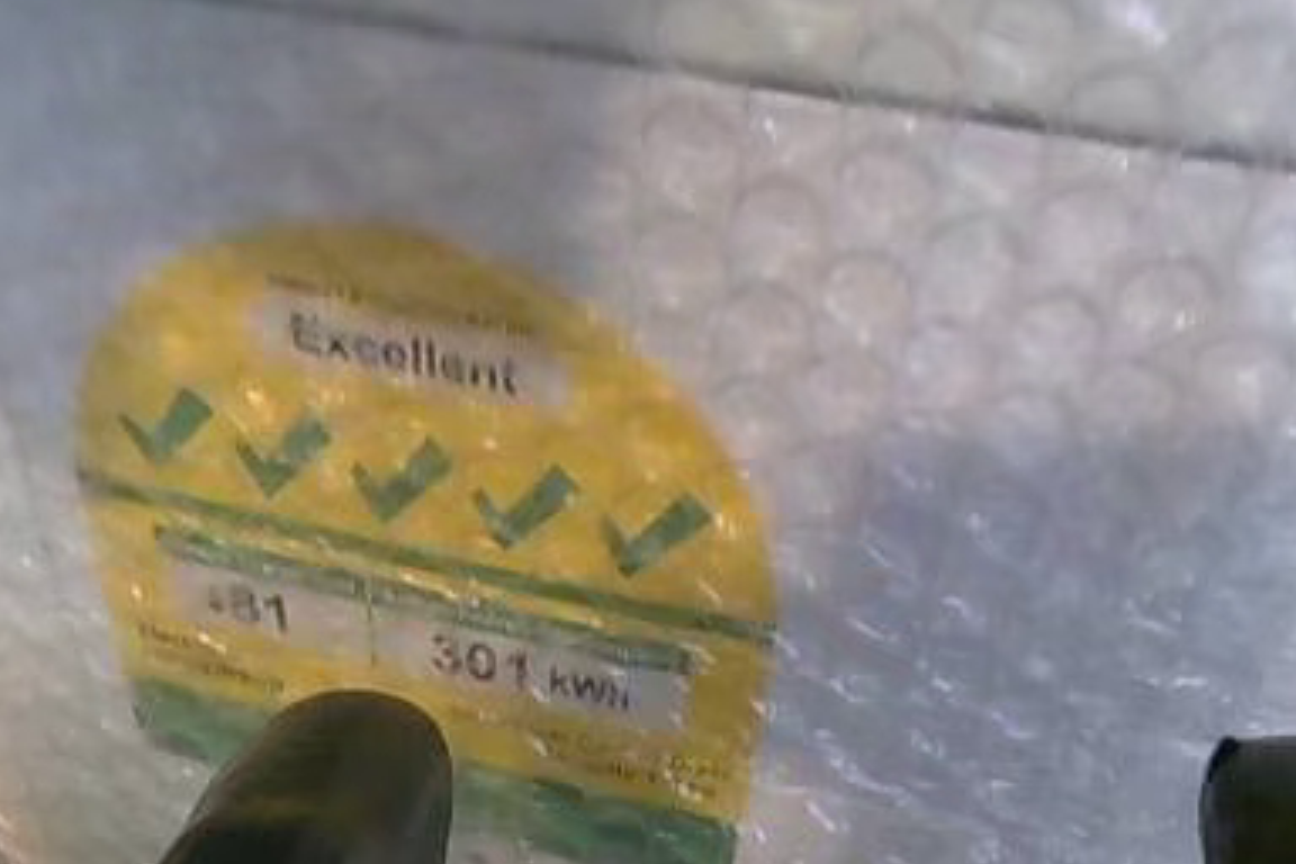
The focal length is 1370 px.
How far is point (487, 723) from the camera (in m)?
0.177
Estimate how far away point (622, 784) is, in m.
0.179
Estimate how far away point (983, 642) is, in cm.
15.4
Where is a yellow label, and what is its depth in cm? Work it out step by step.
Position in the image: (426, 558)
Edge pixels: (76, 430), (776, 619)
Span in the image = sqrt((776 - 76)**2 + (619 - 430)**2) = 725 px
Physical span ~ 8.6 cm
Distance = focal length * physical span / span in the image = 1370 * 8.6 / 725 = 16.3 cm
